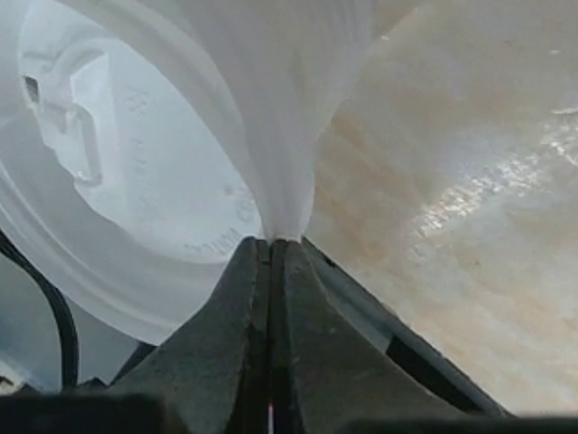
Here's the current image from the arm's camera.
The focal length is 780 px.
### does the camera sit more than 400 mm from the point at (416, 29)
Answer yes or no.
No.

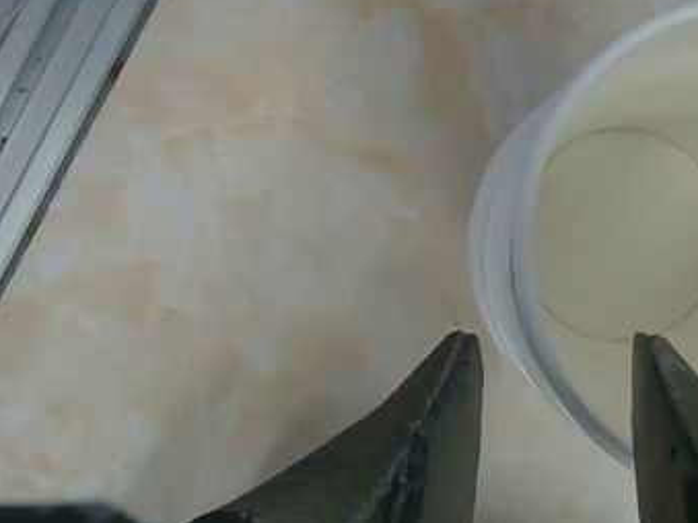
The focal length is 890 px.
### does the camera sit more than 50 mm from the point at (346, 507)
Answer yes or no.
Yes.

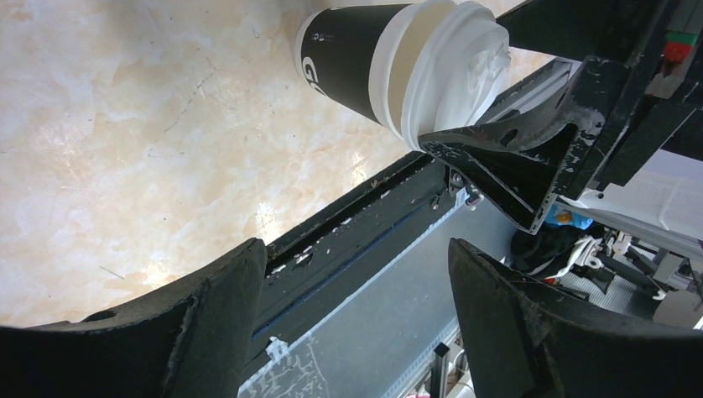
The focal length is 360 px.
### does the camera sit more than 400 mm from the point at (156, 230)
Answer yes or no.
No.

